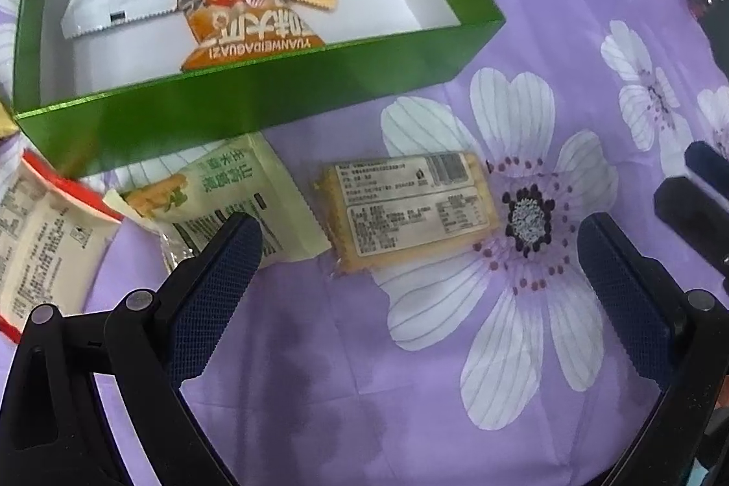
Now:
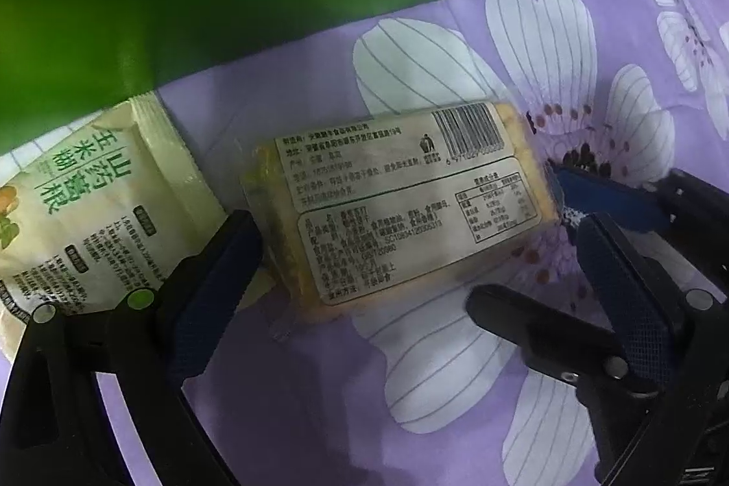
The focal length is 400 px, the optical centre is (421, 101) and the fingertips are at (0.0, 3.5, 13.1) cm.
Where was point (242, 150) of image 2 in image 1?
[316, 169]
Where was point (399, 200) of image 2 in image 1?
[402, 204]
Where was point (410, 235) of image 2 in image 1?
[408, 223]
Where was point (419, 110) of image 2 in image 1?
[417, 155]
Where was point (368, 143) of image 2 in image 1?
[386, 172]
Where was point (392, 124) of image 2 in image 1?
[400, 162]
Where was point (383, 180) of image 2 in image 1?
[394, 192]
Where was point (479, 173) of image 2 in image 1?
[451, 193]
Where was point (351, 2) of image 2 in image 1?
[382, 86]
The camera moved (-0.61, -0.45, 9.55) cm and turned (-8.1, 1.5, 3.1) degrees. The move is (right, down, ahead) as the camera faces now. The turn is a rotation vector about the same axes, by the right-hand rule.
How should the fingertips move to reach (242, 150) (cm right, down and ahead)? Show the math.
Match in image 1: (316, 169)
Lens distortion: too large to triangulate
Depth by eye ≈ 11.8 cm
Right of the camera ≈ -5.7 cm
Down from the camera ≈ 1.6 cm
From the fingertips = (right, down, depth) - fingertips = (-5.7, 1.6, 11.8) - (0.0, 3.5, 13.1) = (-5.7, -1.9, -1.3) cm
Between the fingers? no
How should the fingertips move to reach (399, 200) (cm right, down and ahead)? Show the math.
Match in image 1: (402, 204)
Lens distortion: small
With the camera's turn undone = (402, 204) rotated by (8.1, -1.5, -3.1) degrees = (396, 147)
Parallax in y = 147 - 200 = -53 px
Pixels from centre = 147 - 101 = 46 px
Depth = (focal length * move down - pixels from centre * move ahead) / parallax = (400 * (-0.45) - 46 * 9.55) / (-53) = (-180 - 439.3) / (-53) = -619.3 / (-53) = 11.7 cm
Right of the camera = (x - centre x) * depth / focal length = (399 - 421) * 11.7 / 400 = -0.6 cm
Down from the camera = (y - centre y) * depth / focal length = (200 - 101) * 11.7 / 400 = 2.9 cm
From the fingertips = (right, down, depth) - fingertips = (-0.6, 2.9, 11.7) - (0.0, 3.5, 13.1) = (-0.6, -0.6, -1.4) cm
Between the fingers? yes
